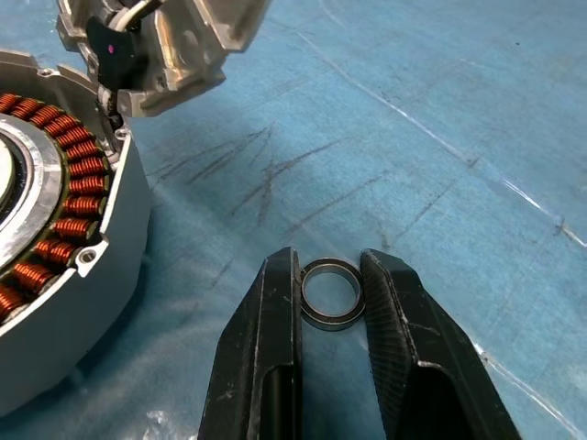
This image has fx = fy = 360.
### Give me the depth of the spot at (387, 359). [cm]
7.3 cm.

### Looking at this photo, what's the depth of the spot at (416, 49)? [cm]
18.5 cm.

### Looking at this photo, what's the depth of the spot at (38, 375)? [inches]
2.9 in.

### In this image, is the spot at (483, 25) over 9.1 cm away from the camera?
Yes.

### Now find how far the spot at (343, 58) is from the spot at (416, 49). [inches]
1.7 in.

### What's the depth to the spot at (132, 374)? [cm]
8.6 cm.

